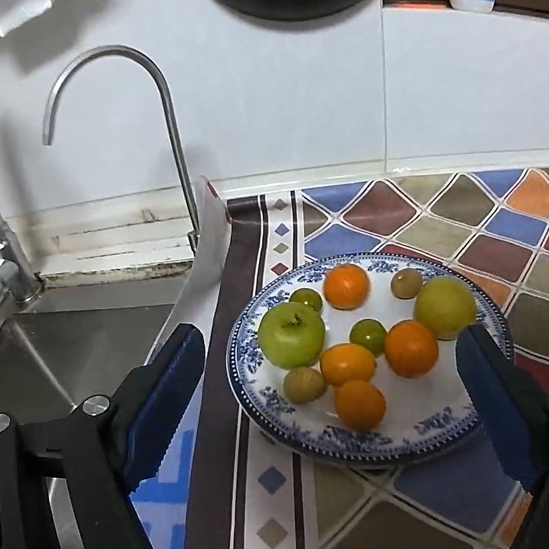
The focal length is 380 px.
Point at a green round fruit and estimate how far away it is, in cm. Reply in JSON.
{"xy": [291, 327], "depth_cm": 25.6}
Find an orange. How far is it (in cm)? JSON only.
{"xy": [412, 344], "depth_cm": 24.5}
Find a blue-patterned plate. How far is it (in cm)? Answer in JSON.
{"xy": [428, 412], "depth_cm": 22.6}
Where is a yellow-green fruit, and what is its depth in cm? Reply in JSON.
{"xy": [446, 303], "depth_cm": 26.8}
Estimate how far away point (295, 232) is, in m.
0.447
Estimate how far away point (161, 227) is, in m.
0.451
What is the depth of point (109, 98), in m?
0.377
